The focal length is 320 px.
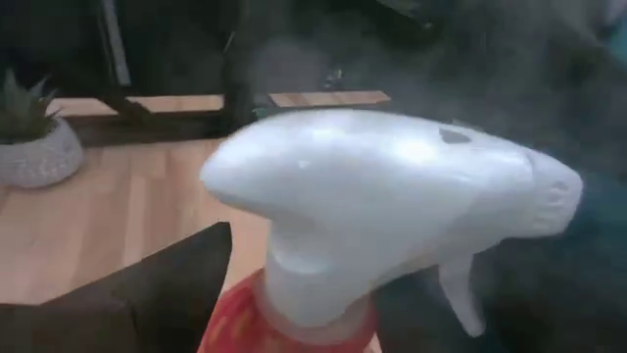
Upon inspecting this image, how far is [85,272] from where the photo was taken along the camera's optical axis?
1.042ft

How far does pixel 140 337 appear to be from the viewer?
2.36 inches

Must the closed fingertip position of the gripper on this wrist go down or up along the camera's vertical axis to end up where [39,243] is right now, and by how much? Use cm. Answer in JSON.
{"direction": "down", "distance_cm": 5.1}

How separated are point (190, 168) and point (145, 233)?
0.456 ft

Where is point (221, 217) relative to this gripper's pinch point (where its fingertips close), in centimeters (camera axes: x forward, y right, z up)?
(29.8, -13.0, -3.1)

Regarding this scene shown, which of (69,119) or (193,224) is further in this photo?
(69,119)

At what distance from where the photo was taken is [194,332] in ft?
0.267

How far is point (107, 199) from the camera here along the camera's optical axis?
0.404m

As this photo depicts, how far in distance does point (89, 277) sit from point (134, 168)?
192 millimetres

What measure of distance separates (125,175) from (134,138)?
0.096 meters

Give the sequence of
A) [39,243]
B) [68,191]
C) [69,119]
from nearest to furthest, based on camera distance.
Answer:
1. [39,243]
2. [68,191]
3. [69,119]

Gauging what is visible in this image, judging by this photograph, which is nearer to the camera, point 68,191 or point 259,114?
point 68,191

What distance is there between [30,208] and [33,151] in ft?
0.222

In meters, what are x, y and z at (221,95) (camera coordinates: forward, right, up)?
(0.530, -0.156, 0.139)

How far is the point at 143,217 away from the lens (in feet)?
1.272

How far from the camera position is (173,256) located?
0.076 m

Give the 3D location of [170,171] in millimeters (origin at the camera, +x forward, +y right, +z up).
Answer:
(468, -213, 11)

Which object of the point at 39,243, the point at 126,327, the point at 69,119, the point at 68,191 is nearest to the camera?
the point at 126,327

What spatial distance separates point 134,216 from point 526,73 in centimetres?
41.4

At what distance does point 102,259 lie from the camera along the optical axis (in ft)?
1.091

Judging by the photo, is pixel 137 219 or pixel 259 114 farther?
pixel 259 114

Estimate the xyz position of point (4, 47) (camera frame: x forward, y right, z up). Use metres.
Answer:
(0.376, -0.370, 0.156)

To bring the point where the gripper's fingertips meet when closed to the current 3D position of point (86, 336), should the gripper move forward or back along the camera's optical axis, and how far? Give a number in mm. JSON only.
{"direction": "back", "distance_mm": 61}

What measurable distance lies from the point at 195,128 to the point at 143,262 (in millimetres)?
519

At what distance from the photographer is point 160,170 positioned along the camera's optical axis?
46.7cm

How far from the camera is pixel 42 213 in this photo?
0.371 metres

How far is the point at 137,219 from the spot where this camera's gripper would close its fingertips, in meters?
0.358
